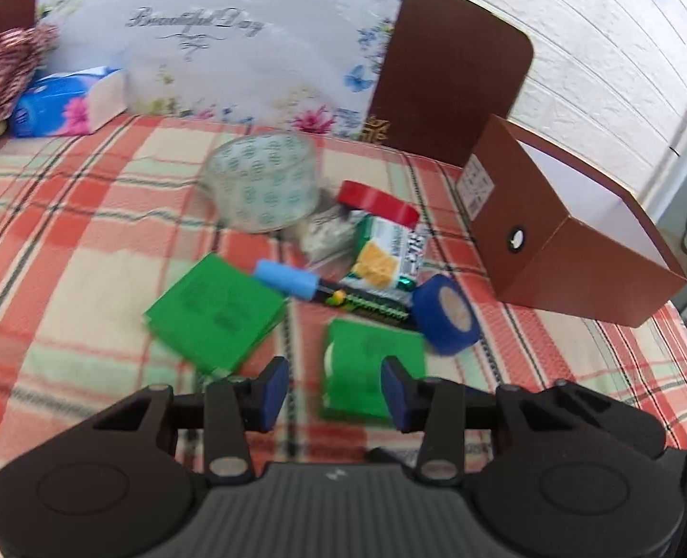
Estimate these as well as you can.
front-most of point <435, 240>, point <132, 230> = point <132, 230>
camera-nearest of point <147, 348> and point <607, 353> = point <147, 348>
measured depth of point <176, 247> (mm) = 230
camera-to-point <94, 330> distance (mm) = 169
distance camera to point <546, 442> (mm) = 62
